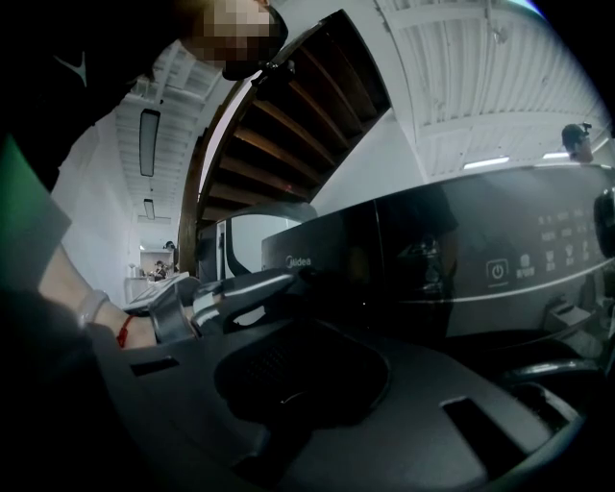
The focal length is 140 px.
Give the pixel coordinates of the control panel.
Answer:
(461, 260)

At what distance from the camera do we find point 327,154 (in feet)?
4.975

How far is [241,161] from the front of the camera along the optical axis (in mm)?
1142

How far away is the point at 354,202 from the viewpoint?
5.316ft

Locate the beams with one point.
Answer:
(314, 105)

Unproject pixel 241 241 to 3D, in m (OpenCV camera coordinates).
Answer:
(-0.258, -0.022, 0.532)

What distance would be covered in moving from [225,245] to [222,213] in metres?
1.049

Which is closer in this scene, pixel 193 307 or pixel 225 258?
pixel 193 307

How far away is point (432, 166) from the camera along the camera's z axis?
8.029ft

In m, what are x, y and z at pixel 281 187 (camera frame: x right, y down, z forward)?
(-0.300, -0.652, 1.507)

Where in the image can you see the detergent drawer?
(317,262)

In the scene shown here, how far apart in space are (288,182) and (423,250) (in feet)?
5.602

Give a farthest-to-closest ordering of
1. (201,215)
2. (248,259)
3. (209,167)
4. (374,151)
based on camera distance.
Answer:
(374,151) → (201,215) → (209,167) → (248,259)

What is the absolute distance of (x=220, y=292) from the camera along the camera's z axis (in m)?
0.123

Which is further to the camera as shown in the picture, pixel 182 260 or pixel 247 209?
pixel 182 260

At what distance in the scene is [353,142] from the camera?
1.521 m

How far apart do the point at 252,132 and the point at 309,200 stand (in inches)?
43.09

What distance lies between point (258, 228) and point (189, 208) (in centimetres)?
120.8

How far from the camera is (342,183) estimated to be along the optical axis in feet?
5.518

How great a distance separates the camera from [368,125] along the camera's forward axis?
1392mm
